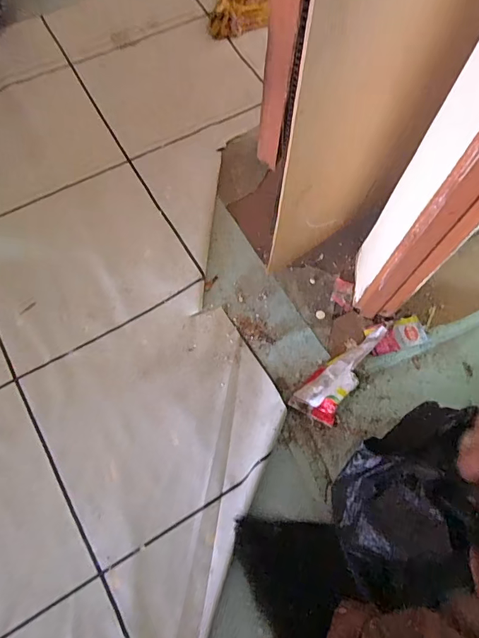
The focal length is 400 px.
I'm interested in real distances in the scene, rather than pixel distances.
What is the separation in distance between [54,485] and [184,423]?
7.41 inches

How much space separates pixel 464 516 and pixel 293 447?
24.1 centimetres

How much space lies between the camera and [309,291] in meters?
0.65

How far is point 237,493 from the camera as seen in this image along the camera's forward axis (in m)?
0.52

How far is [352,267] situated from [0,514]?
62.2cm

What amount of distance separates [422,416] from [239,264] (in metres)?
0.36

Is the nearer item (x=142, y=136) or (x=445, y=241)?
(x=445, y=241)

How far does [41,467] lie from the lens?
54.7 cm

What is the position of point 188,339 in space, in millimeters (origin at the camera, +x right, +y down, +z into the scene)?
(-77, 31, 616)

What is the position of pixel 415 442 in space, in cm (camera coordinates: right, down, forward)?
(18.6, 13.1, 42.4)

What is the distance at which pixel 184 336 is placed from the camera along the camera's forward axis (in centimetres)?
61.7

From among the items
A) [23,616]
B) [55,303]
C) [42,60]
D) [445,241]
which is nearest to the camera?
[445,241]

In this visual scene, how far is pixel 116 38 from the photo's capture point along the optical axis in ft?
2.83

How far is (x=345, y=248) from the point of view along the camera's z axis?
685mm

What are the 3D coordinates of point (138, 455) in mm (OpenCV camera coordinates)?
(-137, 185, 544)

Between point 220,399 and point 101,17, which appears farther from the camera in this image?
point 101,17

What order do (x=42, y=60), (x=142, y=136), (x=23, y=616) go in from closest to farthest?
(x=23, y=616)
(x=142, y=136)
(x=42, y=60)

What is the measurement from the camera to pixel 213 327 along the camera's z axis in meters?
0.62

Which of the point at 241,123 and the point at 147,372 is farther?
the point at 241,123

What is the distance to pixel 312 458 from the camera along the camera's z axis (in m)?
0.56

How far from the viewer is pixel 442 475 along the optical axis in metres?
0.37

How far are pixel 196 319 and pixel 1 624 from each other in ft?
1.47

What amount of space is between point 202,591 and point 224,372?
0.910ft
